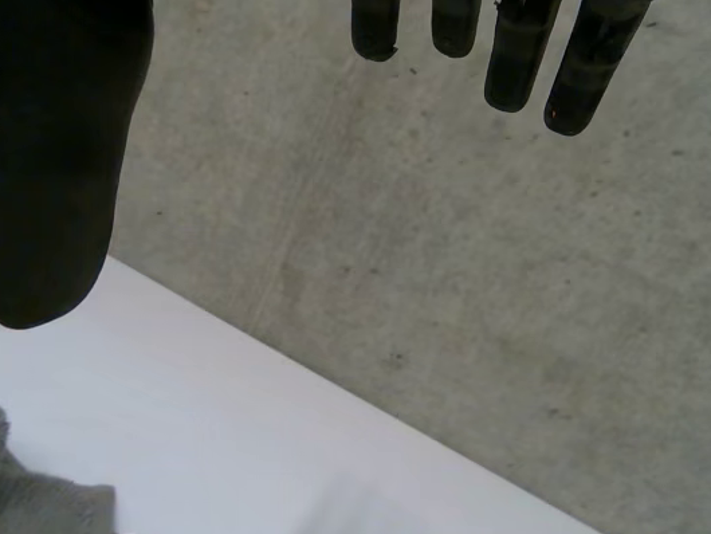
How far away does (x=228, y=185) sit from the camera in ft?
2.51

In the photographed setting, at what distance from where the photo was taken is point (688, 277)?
0.60m

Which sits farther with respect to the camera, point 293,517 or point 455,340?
point 455,340

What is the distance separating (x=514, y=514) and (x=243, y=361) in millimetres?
373

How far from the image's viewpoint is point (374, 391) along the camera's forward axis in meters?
0.73

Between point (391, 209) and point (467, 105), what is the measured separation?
0.16 m

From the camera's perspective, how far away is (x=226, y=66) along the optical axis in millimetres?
745

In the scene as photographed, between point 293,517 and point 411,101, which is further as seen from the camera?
point 411,101

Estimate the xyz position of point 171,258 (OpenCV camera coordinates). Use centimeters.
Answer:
(-28.4, -1.4, 81.0)

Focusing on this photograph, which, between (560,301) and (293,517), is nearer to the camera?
(293,517)

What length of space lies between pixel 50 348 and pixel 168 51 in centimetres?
46.8

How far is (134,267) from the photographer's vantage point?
2.732 feet

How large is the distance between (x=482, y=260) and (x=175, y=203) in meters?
0.46

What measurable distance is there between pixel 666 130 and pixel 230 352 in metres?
0.59

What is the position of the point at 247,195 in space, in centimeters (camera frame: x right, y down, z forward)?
(-15.5, -10.4, 75.8)

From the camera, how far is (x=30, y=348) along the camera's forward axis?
531 millimetres

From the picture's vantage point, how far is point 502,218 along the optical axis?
65.5cm

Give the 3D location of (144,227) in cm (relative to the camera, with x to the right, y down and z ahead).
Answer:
(-33.0, -6.2, 81.9)

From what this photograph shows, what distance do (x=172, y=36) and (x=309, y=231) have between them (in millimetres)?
361

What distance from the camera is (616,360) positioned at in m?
0.64

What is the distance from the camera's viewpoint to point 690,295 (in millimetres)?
603
